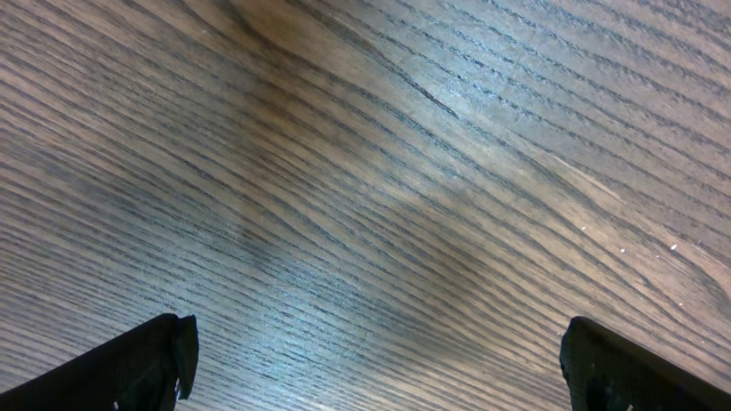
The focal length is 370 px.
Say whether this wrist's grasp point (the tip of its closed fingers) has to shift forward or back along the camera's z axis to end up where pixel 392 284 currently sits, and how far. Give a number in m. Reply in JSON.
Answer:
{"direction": "forward", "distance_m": 0.037}

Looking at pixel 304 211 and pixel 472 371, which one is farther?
pixel 472 371

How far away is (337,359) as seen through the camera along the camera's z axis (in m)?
0.139

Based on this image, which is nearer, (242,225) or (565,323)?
(242,225)

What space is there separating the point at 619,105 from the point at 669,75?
0.70 inches

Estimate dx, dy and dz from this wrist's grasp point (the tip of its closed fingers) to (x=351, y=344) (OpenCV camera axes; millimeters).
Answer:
(-5, 18, 43)

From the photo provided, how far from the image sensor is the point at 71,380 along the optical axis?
0.065 meters

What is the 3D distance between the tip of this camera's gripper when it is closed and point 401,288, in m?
0.040

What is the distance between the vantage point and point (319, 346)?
0.449 feet

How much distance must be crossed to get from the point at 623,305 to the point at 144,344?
0.160 m

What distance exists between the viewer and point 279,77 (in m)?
0.109

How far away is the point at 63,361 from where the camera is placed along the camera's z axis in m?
0.131

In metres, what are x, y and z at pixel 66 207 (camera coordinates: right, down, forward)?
(-0.094, 0.000, 0.115)

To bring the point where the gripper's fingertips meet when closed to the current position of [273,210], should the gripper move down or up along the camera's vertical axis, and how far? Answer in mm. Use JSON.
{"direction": "up", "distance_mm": 32}

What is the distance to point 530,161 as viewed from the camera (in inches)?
4.81

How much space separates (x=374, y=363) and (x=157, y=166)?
4.04 inches

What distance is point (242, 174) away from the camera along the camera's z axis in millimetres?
116

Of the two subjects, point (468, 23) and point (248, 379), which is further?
point (248, 379)

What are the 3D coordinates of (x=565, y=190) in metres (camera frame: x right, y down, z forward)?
(0.068, -0.006, 0.126)

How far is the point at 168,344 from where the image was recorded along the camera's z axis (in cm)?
9.1

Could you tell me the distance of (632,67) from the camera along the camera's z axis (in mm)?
116

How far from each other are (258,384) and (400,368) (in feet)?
0.178

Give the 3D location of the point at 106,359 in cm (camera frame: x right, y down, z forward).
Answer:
(-5.1, 3.0, 7.2)

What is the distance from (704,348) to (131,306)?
22.3 centimetres

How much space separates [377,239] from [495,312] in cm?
5.4
